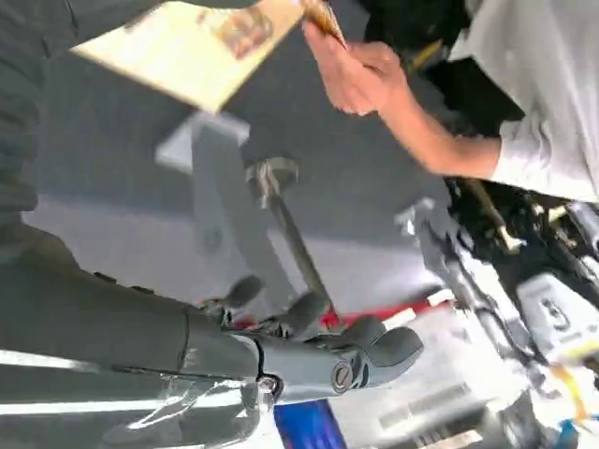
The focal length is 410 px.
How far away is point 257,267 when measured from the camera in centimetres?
138.7

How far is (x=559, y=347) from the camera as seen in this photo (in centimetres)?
169.1

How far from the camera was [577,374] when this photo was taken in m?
1.712

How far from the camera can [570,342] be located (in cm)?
166.0

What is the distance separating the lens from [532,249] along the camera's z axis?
180.1 cm

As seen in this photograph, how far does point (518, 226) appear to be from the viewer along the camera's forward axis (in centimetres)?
186.7

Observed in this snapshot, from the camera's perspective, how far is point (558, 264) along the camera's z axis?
5.666 feet

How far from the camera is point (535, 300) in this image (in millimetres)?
1750

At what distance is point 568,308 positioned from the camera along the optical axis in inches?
65.76
